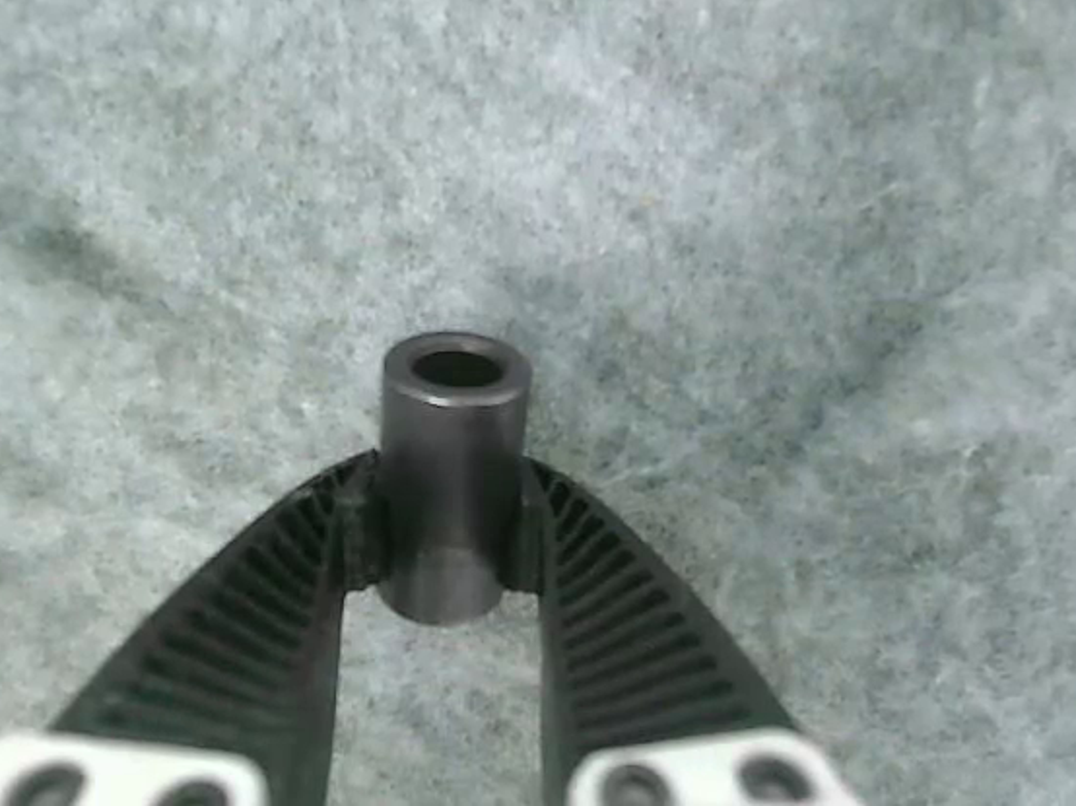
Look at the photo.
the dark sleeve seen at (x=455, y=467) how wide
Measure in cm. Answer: Looks like 1.9 cm.
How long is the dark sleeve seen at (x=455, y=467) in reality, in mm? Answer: Around 41 mm, longest side.
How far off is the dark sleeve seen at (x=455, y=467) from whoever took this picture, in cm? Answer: I'd estimate 11.1 cm.
